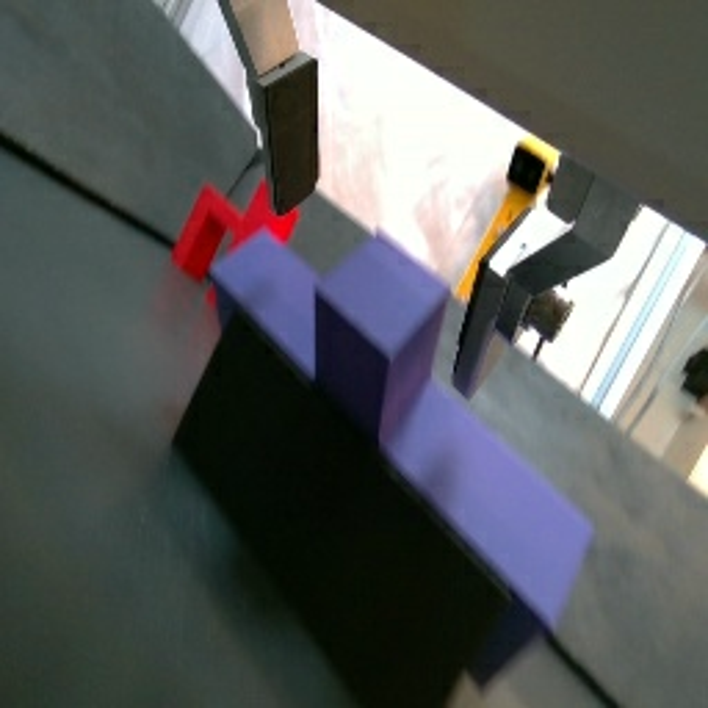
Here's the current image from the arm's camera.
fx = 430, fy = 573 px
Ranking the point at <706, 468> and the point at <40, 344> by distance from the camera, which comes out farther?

Looks like the point at <706, 468>.

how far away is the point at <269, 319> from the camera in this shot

It's about 169 mm away.

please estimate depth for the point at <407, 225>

Depth: 610 mm.

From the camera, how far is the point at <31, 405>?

Estimated at 132 mm.

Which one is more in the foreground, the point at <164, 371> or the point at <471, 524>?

The point at <471, 524> is closer.

